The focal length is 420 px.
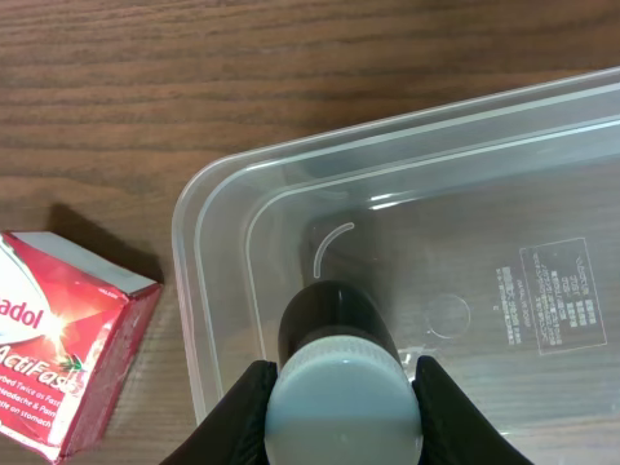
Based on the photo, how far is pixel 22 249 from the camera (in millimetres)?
192

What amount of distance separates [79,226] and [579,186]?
9.68 inches

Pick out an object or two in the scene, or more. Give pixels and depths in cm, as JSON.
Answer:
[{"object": "pale cap", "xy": [340, 386], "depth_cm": 7.8}]

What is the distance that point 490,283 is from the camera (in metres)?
0.188

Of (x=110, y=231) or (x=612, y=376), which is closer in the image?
(x=612, y=376)

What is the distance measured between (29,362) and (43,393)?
0.015 metres

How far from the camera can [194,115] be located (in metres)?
0.216

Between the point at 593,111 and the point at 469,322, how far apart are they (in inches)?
4.38

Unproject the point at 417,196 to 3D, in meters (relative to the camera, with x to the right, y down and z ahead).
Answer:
(0.051, -0.017, 0.195)

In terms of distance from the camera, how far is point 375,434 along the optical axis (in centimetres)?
7.7

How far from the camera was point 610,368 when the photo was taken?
17.8cm

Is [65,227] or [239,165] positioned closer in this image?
[239,165]

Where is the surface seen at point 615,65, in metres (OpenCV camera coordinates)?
(0.140, -0.077, 0.183)

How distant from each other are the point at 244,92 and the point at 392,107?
74mm

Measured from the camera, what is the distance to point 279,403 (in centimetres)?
7.9

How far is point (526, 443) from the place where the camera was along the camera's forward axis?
18.2 cm

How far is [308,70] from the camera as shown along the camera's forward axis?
20.7 cm

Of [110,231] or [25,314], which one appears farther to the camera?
[110,231]
